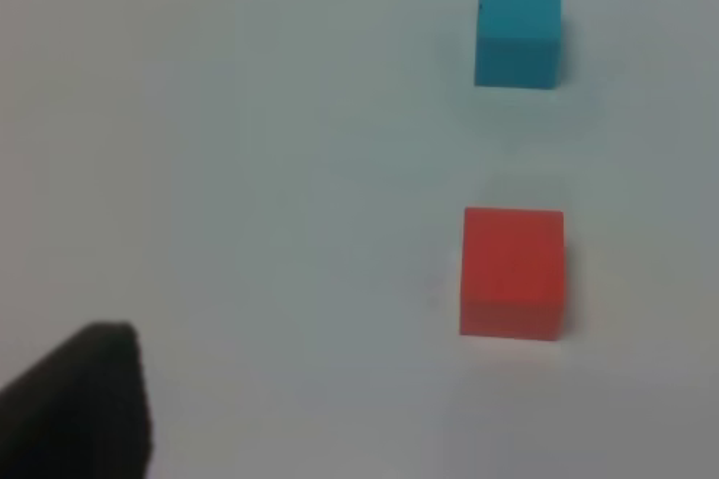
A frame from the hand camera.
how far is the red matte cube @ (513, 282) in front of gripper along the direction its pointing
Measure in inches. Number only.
7.6
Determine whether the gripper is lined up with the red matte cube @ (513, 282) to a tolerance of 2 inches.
no
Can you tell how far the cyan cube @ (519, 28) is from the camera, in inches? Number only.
16.3
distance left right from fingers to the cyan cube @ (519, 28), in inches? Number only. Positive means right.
2.0
